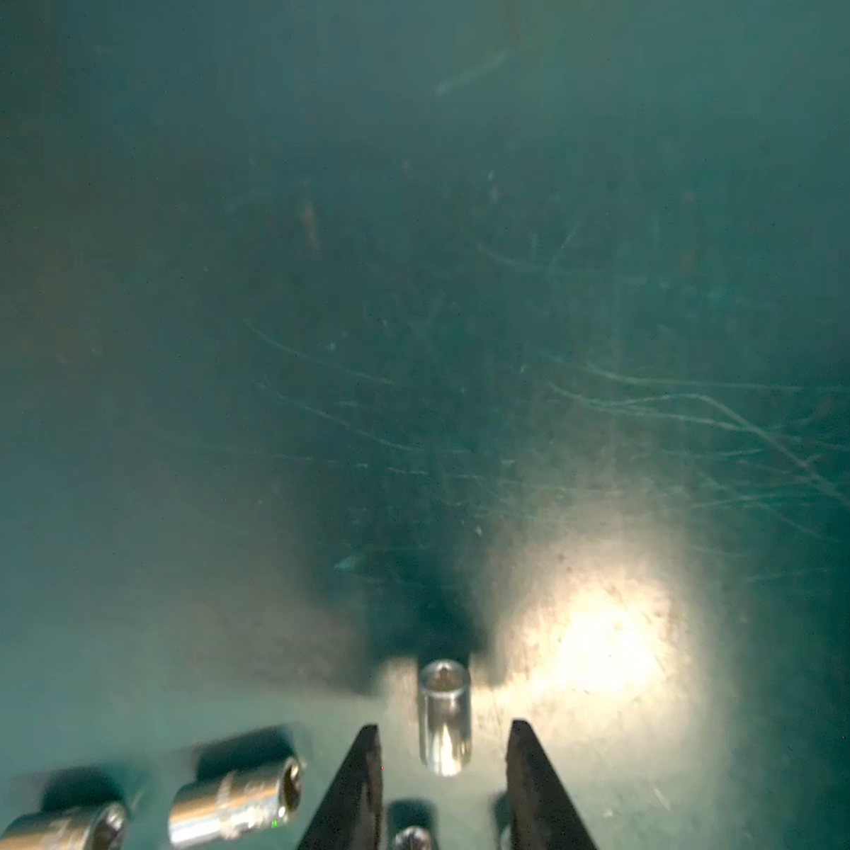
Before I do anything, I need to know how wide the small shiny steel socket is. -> 12 mm.
